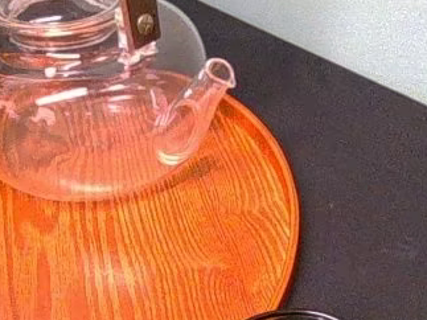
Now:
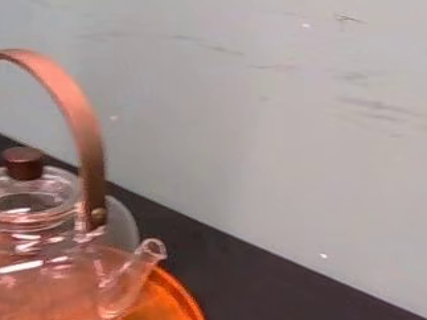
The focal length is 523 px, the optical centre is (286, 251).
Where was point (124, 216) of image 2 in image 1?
[186, 29]
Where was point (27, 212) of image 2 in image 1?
[58, 21]
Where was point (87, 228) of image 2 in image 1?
[134, 43]
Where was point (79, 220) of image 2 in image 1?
[122, 31]
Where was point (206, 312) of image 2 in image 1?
[294, 160]
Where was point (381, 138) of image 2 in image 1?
out of view
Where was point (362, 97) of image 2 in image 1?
out of view
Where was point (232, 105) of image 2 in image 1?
out of view
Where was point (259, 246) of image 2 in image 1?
[364, 76]
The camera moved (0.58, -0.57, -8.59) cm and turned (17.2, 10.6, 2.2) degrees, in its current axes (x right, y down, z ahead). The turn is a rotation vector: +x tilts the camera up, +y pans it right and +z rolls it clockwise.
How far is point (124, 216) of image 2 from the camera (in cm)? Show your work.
Match in image 1: (186, 29)
Lens distortion: small
Without the rotation = (186, 29) rotated by (-17.2, -10.6, -2.2) degrees = (87, 197)
Disparity in x = 87 − 124 = -37 px
Pixels from centre = 87 − 286 = -199 px
Depth = (focal length × move right − pixels from centre × move ahead) ÷ disparity = (523 × 0.58 − (-199) × (-8.59)) ÷ (-37) = (303.34 − 1709.41) ÷ (-37) = -1406.07 ÷ (-37) = 38.0 cm
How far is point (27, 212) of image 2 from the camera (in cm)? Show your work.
Match in image 1: (58, 21)
Lens distortion: small
Without the rotation = (58, 21) rotated by (-17.2, -10.6, -2.2) degrees = (-50, 188)
Disparity in x = -50 − 27 = -77 px
Pixels from centre = -50 − 286 = -336 px
Depth = (focal length × move right − pixels from centre × move ahead) ÷ disparity = (523 × 0.58 − (-336) × (-8.59)) ÷ (-77) = (303.34 − 2886.24) ÷ (-77) = -2582.9 ÷ (-77) = 33.5 cm
